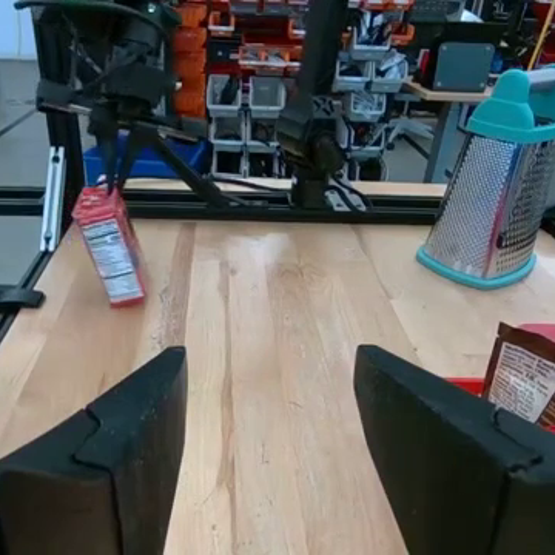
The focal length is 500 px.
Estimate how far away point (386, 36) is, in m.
2.10
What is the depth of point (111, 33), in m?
0.51
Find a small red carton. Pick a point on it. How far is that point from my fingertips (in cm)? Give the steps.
Where the fingertips would meet: pixel (268, 365), depth ≈ 10.9 cm
Small red carton: pixel (100, 216), depth ≈ 50.0 cm
Forward = object depth - fingertip depth = 50.0 - 10.9 = 39.1 cm
Right of the fingertips ≈ -13.0 cm
Down from the fingertips ≈ -8.2 cm
Total distance = √(forward² + right² + down²) = √(39.1² + (-13.0)² + (-8.2)²) = 42.0 cm
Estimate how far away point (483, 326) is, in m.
0.55
